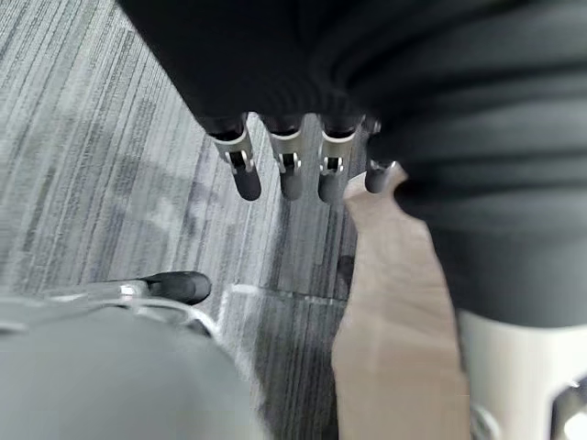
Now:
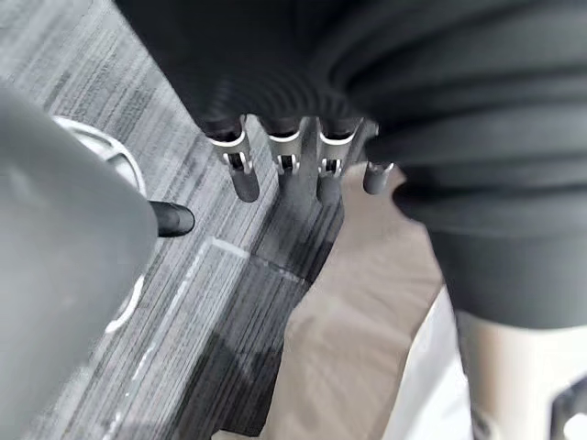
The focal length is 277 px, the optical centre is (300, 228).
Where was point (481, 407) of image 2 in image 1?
on the gripper
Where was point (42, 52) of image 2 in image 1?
[23, 155]
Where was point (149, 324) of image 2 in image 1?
hidden
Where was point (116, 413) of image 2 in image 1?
out of view
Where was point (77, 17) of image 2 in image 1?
[47, 113]
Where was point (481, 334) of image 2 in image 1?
on the gripper
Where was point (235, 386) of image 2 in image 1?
[293, 427]
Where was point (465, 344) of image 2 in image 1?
on the gripper
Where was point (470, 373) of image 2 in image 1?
on the gripper
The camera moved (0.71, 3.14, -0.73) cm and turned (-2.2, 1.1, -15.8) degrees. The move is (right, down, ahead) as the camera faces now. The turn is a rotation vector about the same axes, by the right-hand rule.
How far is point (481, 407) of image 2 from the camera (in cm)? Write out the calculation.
Match in image 1: it moves with the camera, so can't triangulate
Depth by eye ≈ 7.2 cm
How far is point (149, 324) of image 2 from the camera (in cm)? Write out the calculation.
Match in image 1: hidden, so can't triangulate
Depth by eye ≈ 56.7 cm
